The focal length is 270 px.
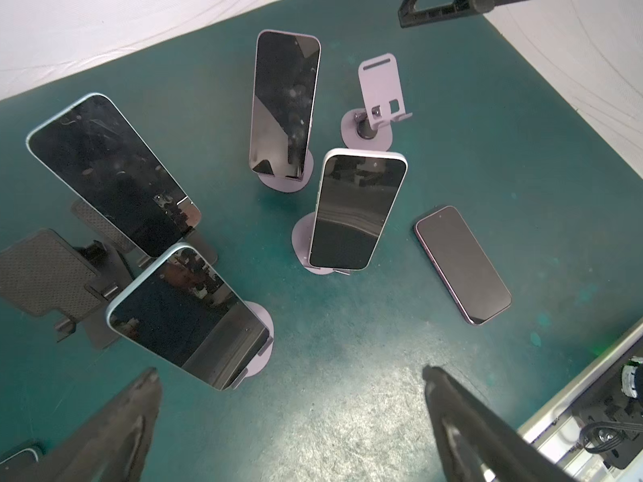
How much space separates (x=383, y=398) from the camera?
0.341 meters

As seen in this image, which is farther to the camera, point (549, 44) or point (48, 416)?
point (549, 44)

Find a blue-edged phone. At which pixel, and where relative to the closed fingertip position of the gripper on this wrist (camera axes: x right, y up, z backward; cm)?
[186, 317], offset (-9.4, -0.8, -10.7)

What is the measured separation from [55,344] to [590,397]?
2.140 feet

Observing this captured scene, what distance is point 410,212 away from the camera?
0.413 meters

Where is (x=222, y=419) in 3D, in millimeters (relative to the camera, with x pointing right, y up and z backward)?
(-115, -191, -305)

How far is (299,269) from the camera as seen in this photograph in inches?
14.32

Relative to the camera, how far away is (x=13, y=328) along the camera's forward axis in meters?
0.287

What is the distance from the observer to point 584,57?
51.0 centimetres

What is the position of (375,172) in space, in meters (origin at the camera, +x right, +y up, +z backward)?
(0.044, 0.055, -0.235)

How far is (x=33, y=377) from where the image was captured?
0.916ft

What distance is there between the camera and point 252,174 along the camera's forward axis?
38.8 centimetres

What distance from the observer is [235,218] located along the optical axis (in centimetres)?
36.7

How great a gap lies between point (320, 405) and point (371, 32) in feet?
1.883

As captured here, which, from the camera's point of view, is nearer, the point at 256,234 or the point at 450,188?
the point at 256,234

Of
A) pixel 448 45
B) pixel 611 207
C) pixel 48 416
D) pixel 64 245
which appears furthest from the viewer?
pixel 448 45

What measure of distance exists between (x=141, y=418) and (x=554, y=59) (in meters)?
0.762

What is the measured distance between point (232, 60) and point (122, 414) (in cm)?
50.4
